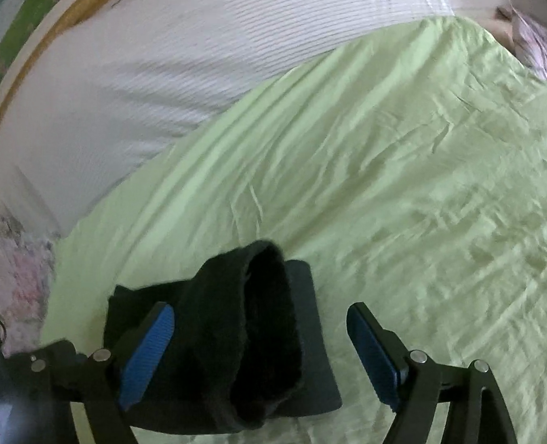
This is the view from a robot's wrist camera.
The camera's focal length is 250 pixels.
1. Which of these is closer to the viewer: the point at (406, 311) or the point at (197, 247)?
the point at (406, 311)
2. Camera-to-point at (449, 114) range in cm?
approximately 25.4cm
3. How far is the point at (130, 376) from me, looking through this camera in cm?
approximately 5.9cm
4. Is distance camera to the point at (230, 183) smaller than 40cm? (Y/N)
Y
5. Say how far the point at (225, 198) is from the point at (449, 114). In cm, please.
approximately 34.1cm
